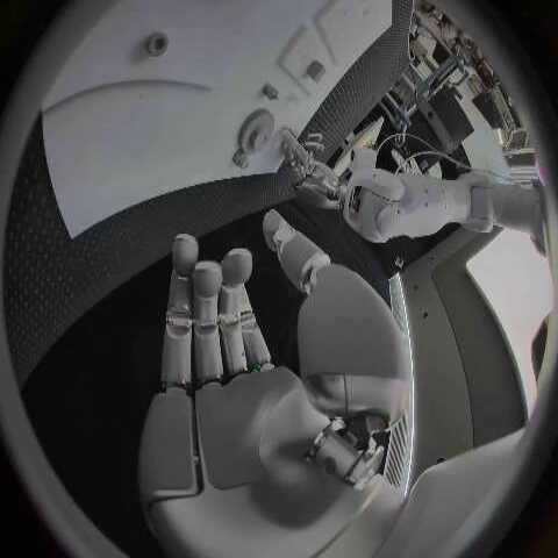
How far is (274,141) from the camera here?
24.9 cm

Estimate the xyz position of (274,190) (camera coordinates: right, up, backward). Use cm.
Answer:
(0.1, 21.8, -45.4)

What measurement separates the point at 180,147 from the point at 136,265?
0.559 ft

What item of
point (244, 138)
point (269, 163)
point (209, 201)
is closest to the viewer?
point (244, 138)

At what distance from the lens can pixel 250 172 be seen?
280 millimetres

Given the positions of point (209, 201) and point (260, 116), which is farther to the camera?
point (209, 201)

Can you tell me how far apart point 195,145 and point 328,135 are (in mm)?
420

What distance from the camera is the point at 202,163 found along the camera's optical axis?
171 millimetres

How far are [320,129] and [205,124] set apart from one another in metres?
0.327

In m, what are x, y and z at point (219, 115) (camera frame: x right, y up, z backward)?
(-0.062, 0.145, -0.132)

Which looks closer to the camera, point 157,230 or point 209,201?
point 157,230

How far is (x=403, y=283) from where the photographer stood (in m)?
2.191

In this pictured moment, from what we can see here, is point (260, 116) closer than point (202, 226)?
Yes

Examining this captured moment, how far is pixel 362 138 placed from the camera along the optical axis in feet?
3.397

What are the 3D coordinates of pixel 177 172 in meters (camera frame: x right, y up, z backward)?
(-0.116, 0.101, -0.149)

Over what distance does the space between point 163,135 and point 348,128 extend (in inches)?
23.22

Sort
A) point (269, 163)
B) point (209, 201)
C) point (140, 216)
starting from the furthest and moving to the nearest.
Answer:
point (269, 163)
point (209, 201)
point (140, 216)

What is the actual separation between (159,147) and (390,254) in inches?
124.26

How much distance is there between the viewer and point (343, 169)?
1.418m

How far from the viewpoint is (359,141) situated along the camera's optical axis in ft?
3.462

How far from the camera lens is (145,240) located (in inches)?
7.11

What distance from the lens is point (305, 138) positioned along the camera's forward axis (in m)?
0.320

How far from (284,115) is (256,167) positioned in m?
0.100
